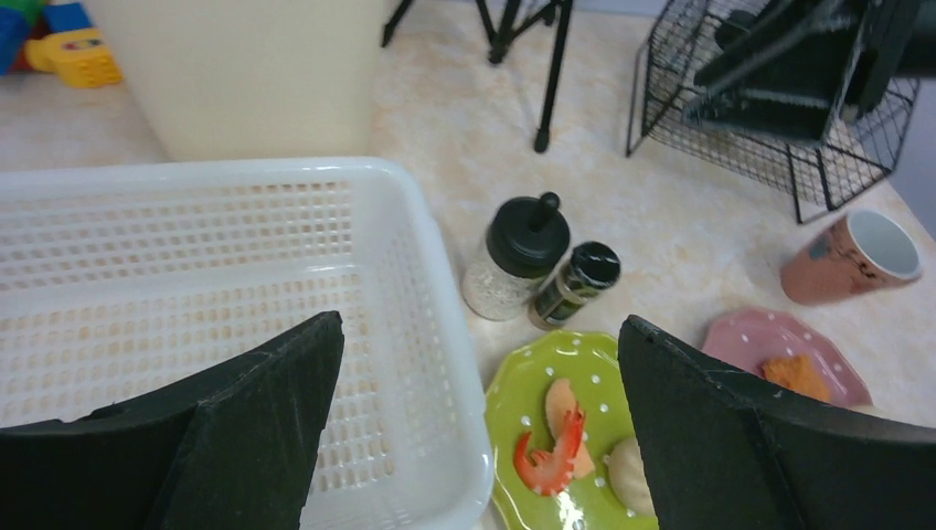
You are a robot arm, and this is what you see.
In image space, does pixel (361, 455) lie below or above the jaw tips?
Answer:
Below.
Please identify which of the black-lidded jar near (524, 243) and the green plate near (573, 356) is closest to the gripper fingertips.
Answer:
black-lidded jar
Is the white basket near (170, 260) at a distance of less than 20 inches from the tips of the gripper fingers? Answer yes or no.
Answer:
Yes.
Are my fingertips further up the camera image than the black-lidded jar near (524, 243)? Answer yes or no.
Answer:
No.
